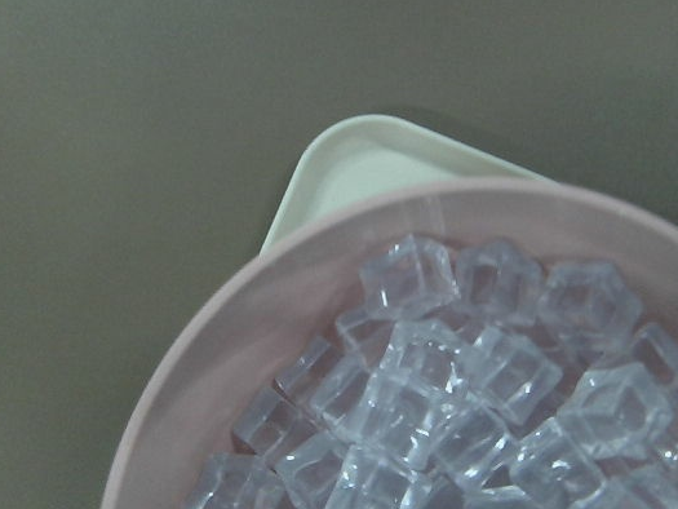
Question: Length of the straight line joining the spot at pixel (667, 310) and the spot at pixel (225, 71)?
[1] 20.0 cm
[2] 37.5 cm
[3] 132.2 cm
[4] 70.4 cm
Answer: [1] 20.0 cm

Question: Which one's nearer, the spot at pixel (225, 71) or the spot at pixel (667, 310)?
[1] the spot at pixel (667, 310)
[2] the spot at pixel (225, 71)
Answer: [1] the spot at pixel (667, 310)

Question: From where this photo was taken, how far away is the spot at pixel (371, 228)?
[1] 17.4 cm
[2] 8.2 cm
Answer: [1] 17.4 cm

